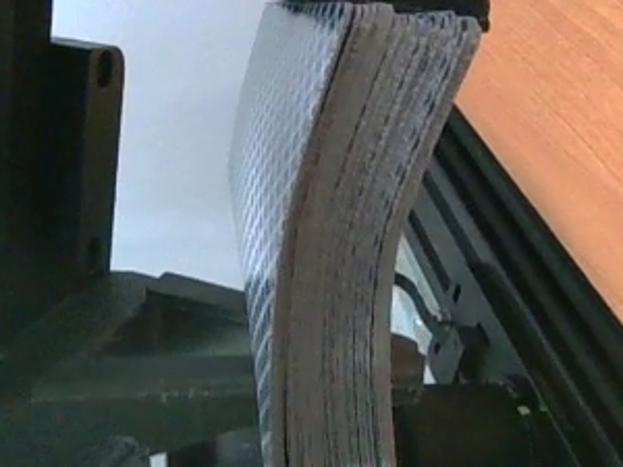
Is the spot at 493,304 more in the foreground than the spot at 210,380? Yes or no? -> no
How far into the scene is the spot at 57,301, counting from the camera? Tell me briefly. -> About 16.8cm.
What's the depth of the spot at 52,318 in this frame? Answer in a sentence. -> The spot at 52,318 sits about 16.2cm away.
